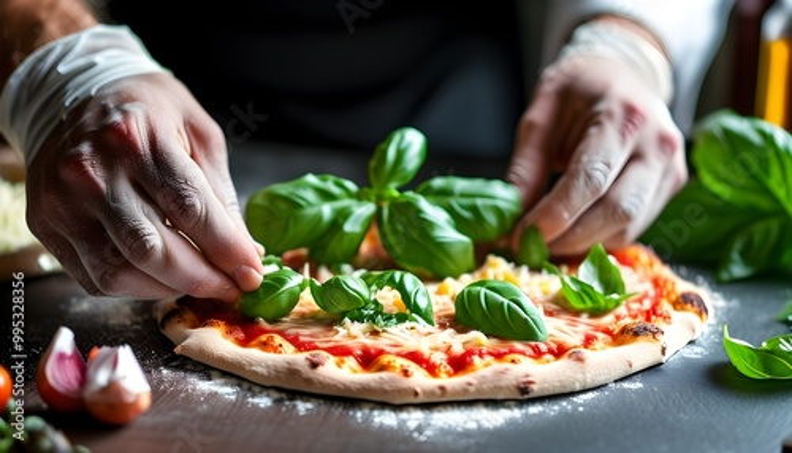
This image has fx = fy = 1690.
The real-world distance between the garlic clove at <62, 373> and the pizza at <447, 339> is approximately 202 mm.
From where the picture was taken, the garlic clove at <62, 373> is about 839 mm away.
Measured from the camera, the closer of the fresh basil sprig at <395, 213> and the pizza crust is the pizza crust.
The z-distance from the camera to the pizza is 900 mm.
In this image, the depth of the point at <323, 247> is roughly 1008 mm.
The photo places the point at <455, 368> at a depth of 876 mm.
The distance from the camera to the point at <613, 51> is 1163 mm.
